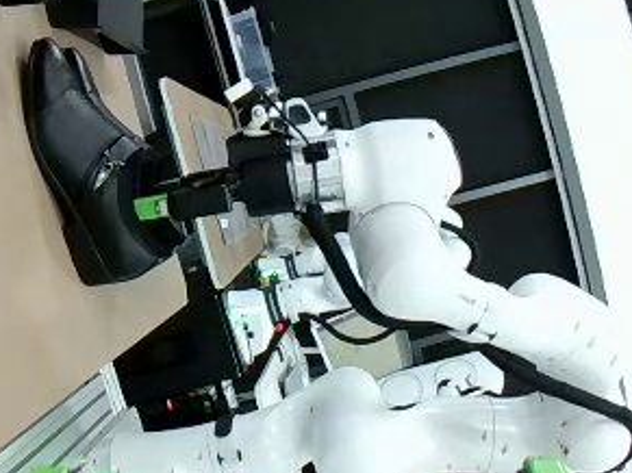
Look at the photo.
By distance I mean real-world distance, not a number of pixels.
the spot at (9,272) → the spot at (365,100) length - 185.1 inches.
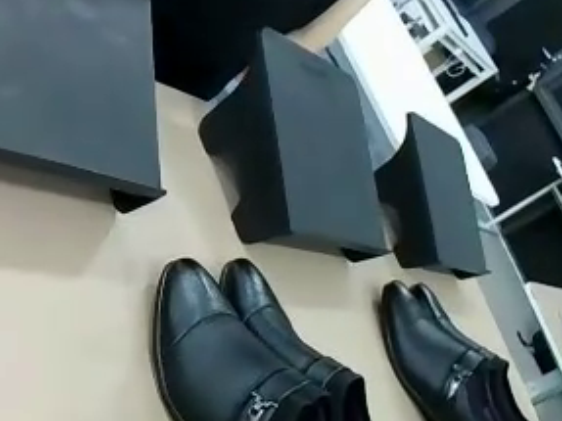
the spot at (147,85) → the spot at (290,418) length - 12.0 inches.
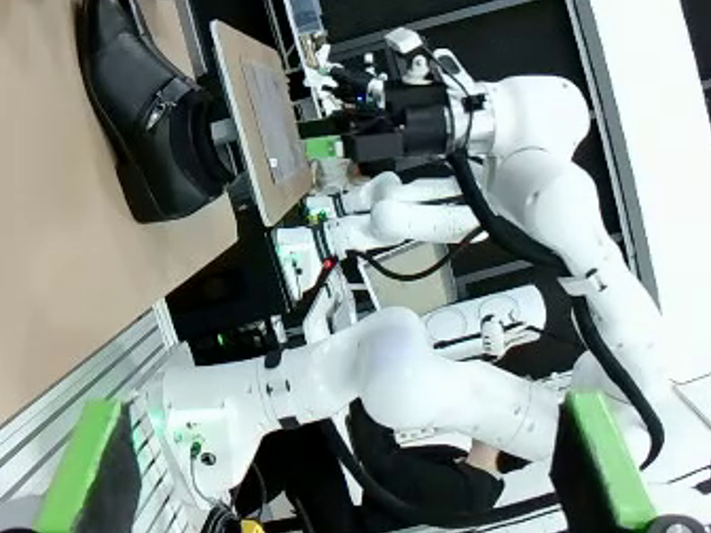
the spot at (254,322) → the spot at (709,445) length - 126.8 inches.
